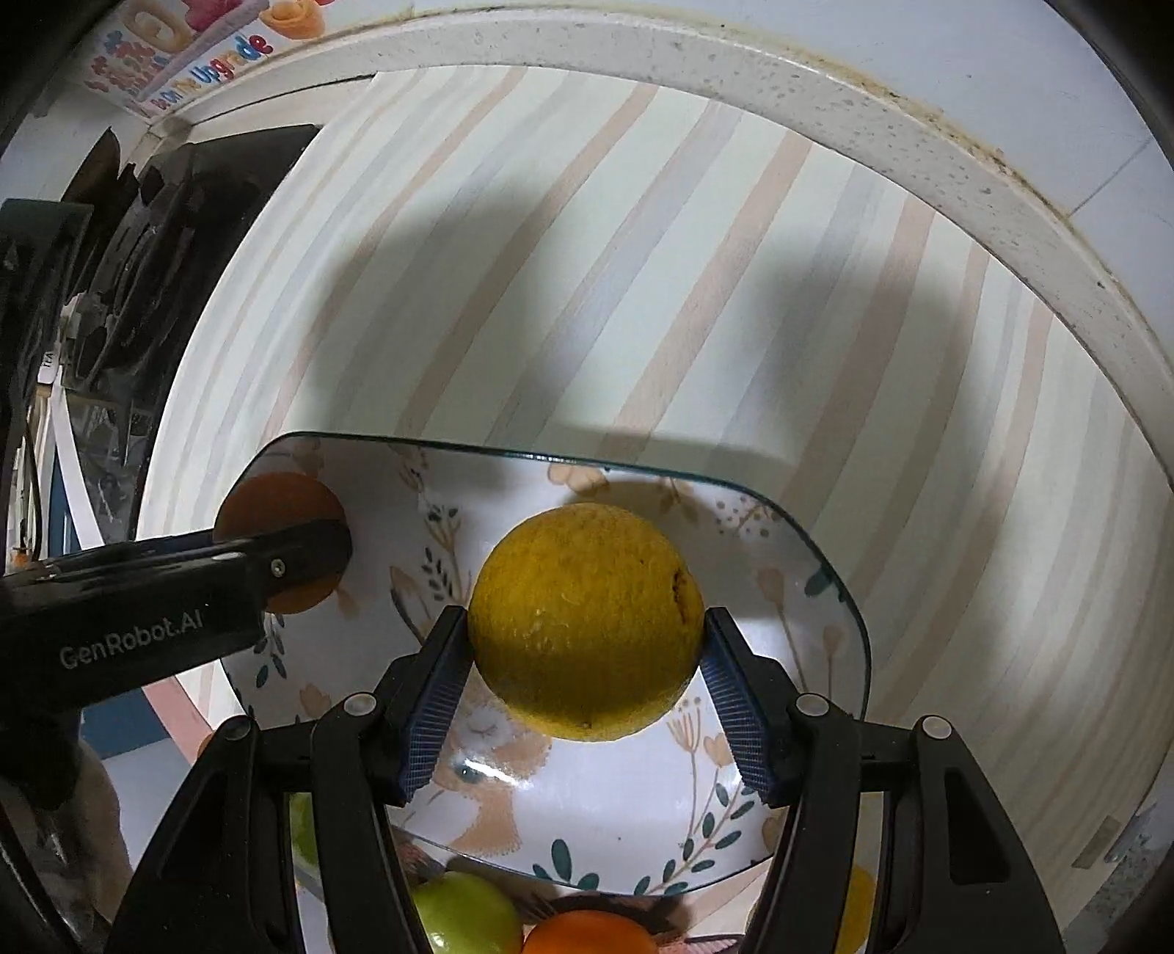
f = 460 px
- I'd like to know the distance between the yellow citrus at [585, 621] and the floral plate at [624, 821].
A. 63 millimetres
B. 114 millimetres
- B
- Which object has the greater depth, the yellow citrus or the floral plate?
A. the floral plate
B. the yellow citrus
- A
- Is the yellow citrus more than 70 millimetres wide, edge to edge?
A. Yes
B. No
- B
